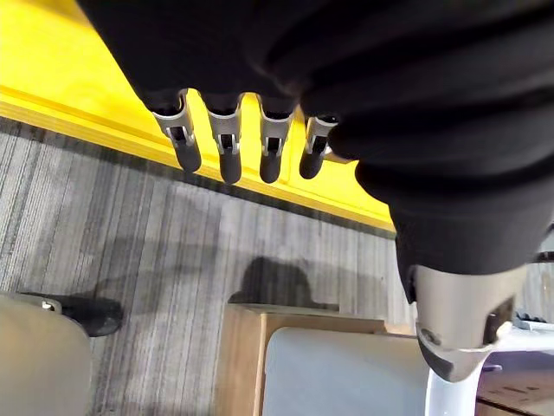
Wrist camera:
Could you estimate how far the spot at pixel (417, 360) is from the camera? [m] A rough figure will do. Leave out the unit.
0.25
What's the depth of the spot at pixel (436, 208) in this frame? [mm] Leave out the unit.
60
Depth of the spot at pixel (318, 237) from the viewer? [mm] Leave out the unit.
760
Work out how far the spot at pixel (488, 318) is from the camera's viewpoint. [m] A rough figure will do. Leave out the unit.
0.08
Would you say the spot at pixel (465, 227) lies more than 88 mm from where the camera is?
no
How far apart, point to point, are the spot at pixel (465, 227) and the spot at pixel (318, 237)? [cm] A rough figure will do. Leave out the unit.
70
